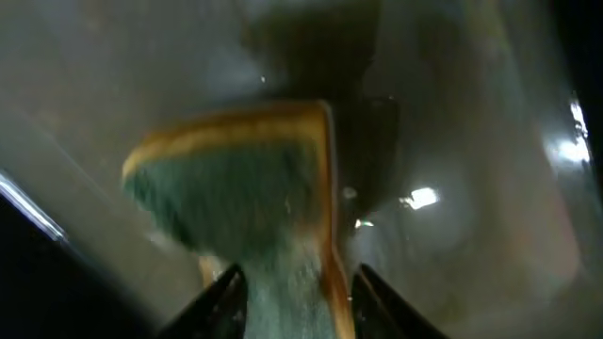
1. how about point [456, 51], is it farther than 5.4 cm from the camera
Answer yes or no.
Yes
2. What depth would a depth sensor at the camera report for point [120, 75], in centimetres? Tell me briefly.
Estimated at 8.9 cm.
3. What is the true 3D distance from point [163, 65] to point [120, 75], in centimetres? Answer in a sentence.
My estimate is 1.4 cm.
